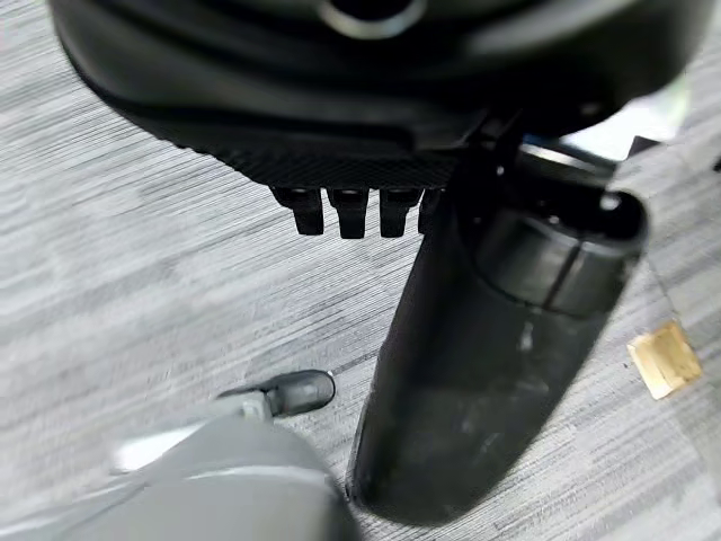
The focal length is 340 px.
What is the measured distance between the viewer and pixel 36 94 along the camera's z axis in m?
0.577

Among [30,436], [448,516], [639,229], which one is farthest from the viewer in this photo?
[30,436]

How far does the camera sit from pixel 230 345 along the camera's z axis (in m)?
0.561

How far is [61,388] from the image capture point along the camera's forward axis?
21.06 inches

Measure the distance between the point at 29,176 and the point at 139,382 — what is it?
0.393 m

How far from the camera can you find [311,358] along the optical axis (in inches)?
22.52

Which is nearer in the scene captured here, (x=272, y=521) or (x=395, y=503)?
(x=395, y=503)

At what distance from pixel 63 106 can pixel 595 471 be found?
3.687 feet

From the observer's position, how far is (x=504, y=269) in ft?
0.180

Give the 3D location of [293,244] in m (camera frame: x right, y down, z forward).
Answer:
(-0.145, -0.072, 0.594)

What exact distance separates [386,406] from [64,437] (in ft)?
2.292

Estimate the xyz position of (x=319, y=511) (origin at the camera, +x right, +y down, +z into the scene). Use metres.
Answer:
(-0.019, 0.077, 0.117)

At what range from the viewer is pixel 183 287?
564 millimetres

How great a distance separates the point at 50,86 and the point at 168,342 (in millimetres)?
497

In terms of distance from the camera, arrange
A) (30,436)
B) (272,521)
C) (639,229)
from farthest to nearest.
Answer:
(30,436), (272,521), (639,229)

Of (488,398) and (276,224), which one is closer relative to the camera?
(488,398)

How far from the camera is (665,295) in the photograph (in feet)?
2.148

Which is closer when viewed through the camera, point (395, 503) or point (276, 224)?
point (395, 503)

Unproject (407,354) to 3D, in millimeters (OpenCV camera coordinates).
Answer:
(6, 14, 67)

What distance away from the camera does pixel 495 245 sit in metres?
0.054

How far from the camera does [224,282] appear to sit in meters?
0.572

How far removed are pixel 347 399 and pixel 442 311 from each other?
1.794 feet
